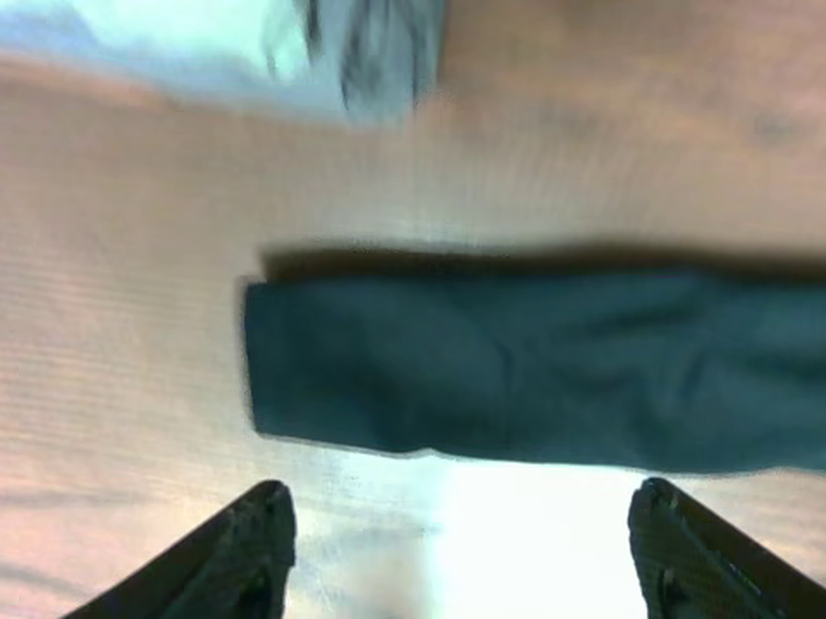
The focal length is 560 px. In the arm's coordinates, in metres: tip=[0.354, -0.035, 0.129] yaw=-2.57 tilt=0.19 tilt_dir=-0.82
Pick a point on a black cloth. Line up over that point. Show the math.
Black cloth: at (678, 370)
Spot straight below the gripper: (473, 304)
Offset right in the image ≈ 0.085 m
Offset up in the image ≈ -0.026 m
Image right, in the arm's axes = (cos(yaw), sin(yaw)) = (cos(-2.57), sin(-2.57)) = (-0.841, -0.541)
Image up, in the arm's axes = (-sin(yaw), cos(yaw)) = (0.541, -0.841)
Move = offset right · image right + offset up · image up = 0.085 · (-0.841, -0.541) + (-0.026) · (0.541, -0.841) = (-0.086, -0.024) m
Goal = tip + move = (0.354, -0.035) + (-0.086, -0.024) = (0.268, -0.059) m
Distance to move = √((-0.086)² + (-0.024)²) = 0.089 m
Already lined up (within 0.02 m)? 0.089 ≥ 0.02, so no
